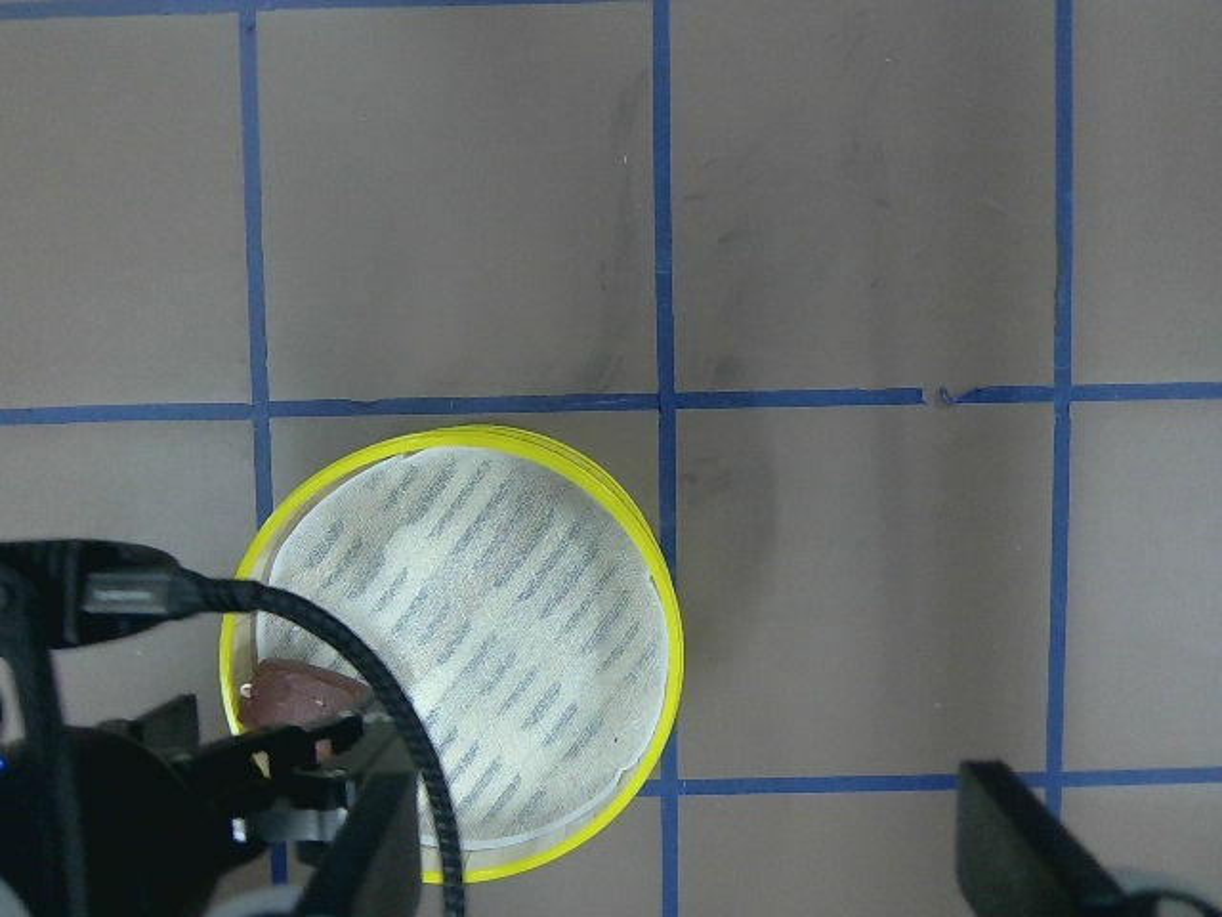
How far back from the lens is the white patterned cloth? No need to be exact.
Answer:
45 cm
